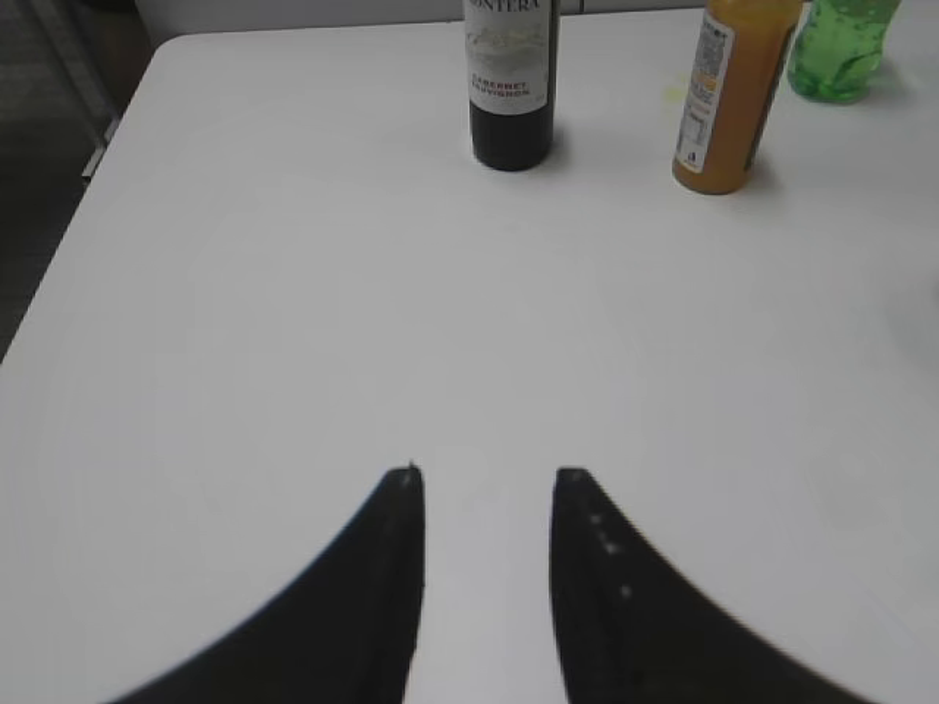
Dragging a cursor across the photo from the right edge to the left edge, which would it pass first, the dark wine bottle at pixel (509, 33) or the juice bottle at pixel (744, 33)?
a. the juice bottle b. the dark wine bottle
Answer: a. the juice bottle
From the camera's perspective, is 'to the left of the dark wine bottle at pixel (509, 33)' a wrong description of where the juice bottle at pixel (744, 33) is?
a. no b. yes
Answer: b. yes
